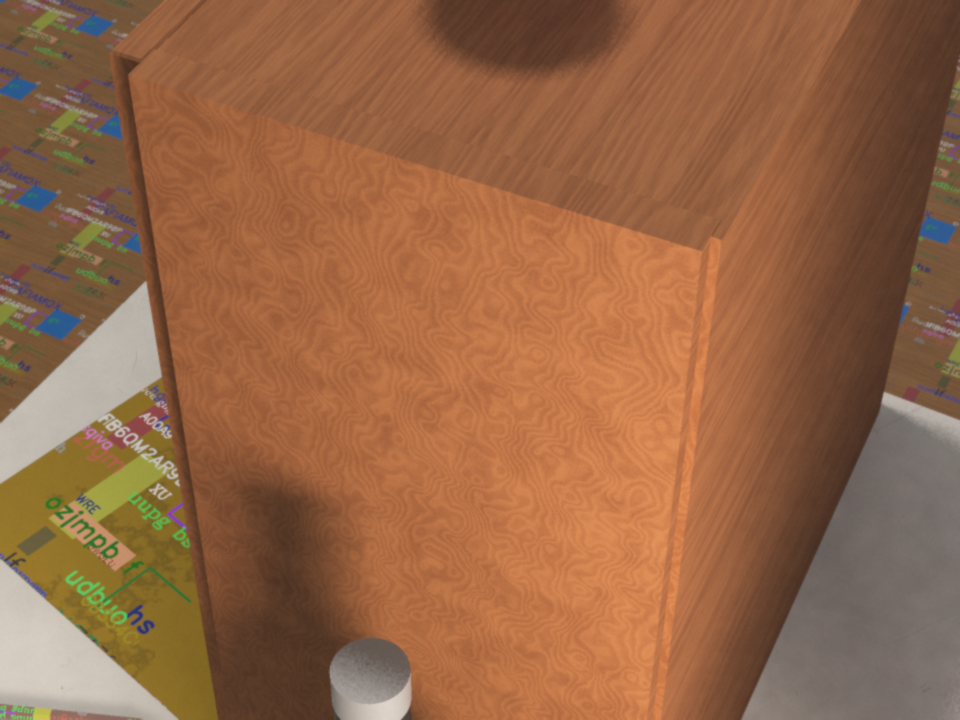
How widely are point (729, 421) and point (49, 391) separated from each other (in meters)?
0.63

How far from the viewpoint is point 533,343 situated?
2.131 feet

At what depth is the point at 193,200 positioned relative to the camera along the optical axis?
680 mm

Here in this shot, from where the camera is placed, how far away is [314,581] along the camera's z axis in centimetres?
81.1

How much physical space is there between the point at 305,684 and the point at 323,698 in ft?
0.04

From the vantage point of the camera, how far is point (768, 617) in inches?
39.62

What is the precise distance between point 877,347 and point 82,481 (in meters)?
0.49

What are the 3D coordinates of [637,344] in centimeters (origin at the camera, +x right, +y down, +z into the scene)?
(5.3, -0.5, 62.7)

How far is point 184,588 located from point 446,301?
498 mm

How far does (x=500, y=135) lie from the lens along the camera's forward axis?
2.064 ft

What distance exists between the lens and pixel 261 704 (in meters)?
0.90

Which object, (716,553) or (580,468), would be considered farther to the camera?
(716,553)

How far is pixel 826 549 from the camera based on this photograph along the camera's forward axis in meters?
1.12

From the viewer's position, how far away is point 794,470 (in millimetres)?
918

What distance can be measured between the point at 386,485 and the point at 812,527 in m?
0.40

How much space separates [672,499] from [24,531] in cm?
57.6

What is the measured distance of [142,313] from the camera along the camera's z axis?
1.27 metres

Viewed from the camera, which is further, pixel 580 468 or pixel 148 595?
pixel 148 595

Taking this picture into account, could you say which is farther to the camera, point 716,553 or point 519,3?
point 716,553

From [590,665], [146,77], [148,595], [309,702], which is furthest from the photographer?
[148,595]

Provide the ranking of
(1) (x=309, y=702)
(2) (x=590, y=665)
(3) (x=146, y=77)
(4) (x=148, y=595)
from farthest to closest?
1. (4) (x=148, y=595)
2. (1) (x=309, y=702)
3. (2) (x=590, y=665)
4. (3) (x=146, y=77)

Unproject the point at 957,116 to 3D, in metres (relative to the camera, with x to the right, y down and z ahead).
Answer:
(0.751, -0.383, 2.946)

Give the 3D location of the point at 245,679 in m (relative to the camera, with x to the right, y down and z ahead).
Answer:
(-0.112, 0.153, 0.894)
